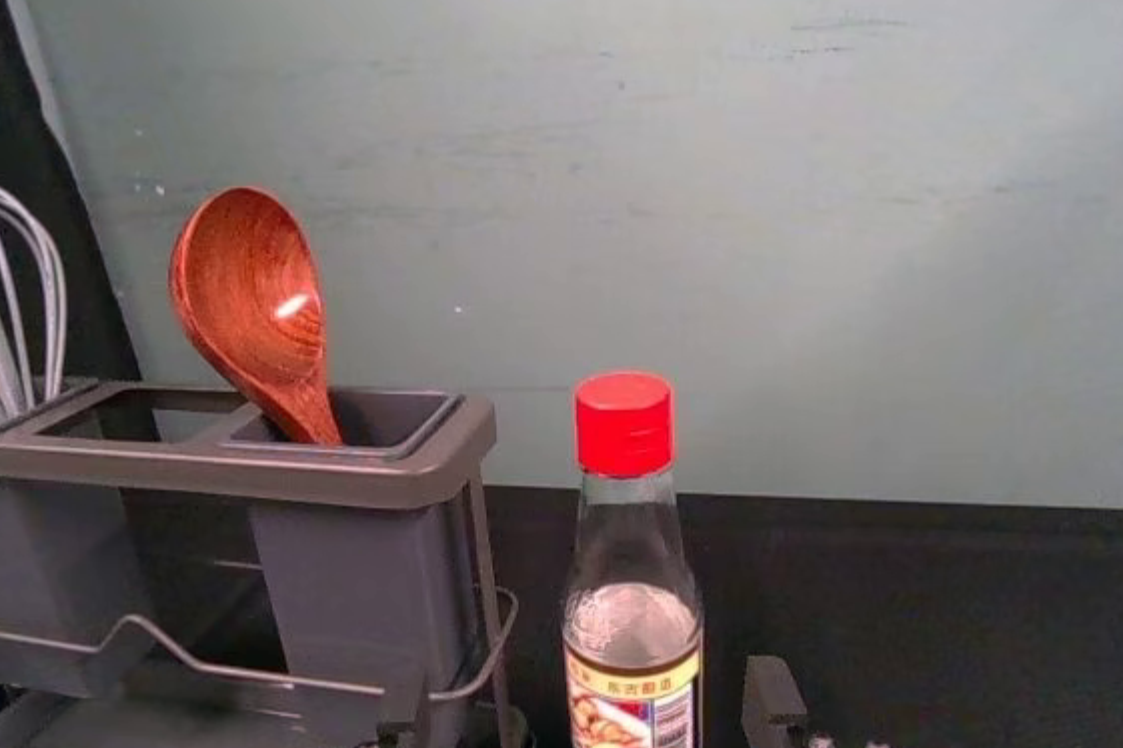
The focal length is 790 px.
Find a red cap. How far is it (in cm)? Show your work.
Pixel: (625, 405)
Endpoints: (624, 373), (624, 477)
Apparent size = 477 - 373 = 104 px
True size ≈ 3.2 cm
Distance = focal length · true size / apparent size = 790 · 3.2 / 104 = 24.3 cm
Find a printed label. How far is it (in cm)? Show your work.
Pixel: (635, 723)
Endpoints: (573, 735), (697, 735)
Apparent size = 697 - 573 = 124 px
True size ≈ 4.1 cm
Distance = focal length · true size / apparent size = 790 · 4.1 / 124 = 26.1 cm
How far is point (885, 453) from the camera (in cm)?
78.3
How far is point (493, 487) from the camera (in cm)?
53.4
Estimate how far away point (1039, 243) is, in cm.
68.1
